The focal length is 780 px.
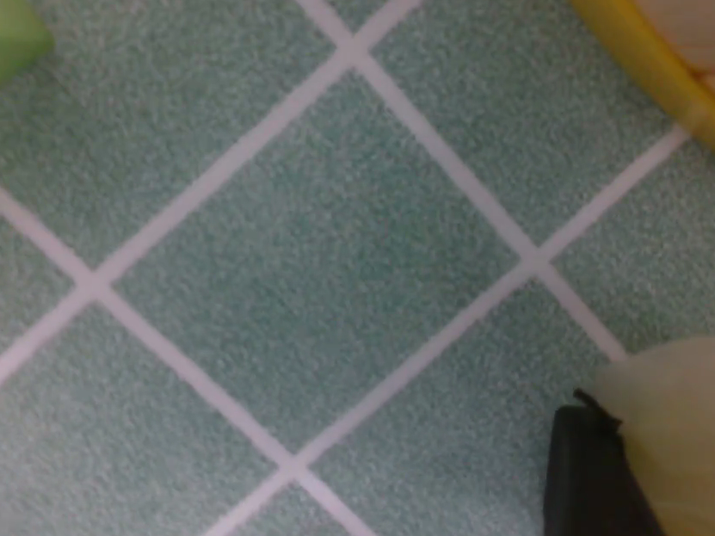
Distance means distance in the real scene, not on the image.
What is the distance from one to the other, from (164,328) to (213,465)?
0.90 inches

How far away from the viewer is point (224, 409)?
0.12 metres

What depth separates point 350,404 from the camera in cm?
12.0

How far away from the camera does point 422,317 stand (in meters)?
0.12

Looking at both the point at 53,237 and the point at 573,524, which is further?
the point at 53,237

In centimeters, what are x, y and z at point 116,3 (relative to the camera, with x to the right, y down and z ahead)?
(-3.2, -3.5, 10.7)

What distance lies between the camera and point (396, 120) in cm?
11.1

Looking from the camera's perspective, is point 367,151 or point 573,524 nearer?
point 573,524

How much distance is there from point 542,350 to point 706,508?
0.105ft

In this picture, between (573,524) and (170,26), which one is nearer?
(573,524)

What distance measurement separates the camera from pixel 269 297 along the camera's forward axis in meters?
0.12

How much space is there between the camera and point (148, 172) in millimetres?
111

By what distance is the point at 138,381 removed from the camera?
0.12m

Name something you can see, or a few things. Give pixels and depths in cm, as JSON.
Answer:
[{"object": "small cream crescent dumpling", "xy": [714, 473], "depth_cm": 9.9}]

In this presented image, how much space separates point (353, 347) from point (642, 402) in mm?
42

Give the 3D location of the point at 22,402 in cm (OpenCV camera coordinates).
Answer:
(-4.9, 2.0, 11.7)

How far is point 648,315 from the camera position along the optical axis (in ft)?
0.39

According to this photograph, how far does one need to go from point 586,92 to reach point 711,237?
0.100 feet
